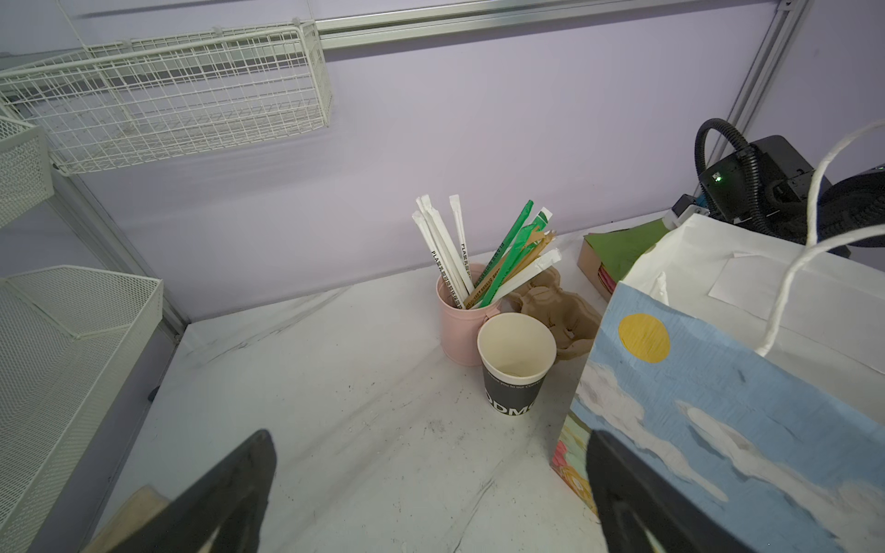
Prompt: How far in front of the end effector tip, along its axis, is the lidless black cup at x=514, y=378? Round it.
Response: The approach depth from the fingertips to the lidless black cup at x=514, y=378 is about 7 in.

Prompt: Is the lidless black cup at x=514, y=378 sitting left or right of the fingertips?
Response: With the gripper as reference, the lidless black cup at x=514, y=378 sits to the right.

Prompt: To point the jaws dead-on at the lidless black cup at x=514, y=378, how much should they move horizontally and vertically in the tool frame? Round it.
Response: Aligning the claw with the lidless black cup at x=514, y=378 in the gripper frame takes 3 in right and 6 in down.

